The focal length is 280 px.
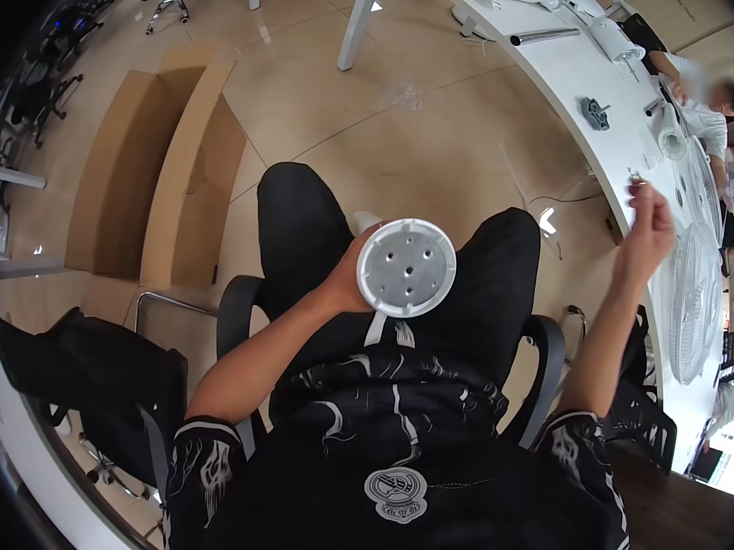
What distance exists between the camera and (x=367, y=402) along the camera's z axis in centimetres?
35.1

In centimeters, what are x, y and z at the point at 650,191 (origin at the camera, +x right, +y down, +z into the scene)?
(30.0, -9.2, 17.4)

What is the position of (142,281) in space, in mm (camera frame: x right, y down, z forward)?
(-519, 14, 497)

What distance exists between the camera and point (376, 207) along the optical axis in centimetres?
108.4

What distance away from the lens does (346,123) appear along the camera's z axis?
107.4 centimetres

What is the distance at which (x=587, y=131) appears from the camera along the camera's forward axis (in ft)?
1.182

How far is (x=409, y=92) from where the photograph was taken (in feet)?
3.632

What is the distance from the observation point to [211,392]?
27.7 cm

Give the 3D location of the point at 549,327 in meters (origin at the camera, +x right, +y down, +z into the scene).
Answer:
(0.341, 0.099, 0.442)

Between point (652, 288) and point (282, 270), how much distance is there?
76.4 cm

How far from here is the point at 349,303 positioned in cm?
31.9

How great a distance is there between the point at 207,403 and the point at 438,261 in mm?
316

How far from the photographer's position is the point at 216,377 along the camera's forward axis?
0.289 meters

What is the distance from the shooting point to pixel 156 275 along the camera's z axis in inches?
19.35
